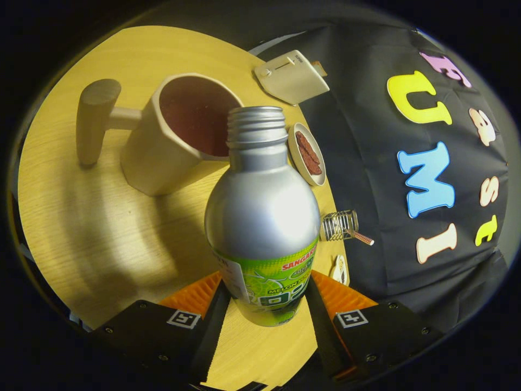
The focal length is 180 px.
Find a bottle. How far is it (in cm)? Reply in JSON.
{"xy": [261, 217], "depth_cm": 7.4}
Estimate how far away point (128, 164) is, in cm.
12.6
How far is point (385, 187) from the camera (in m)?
0.633
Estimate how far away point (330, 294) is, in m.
0.101
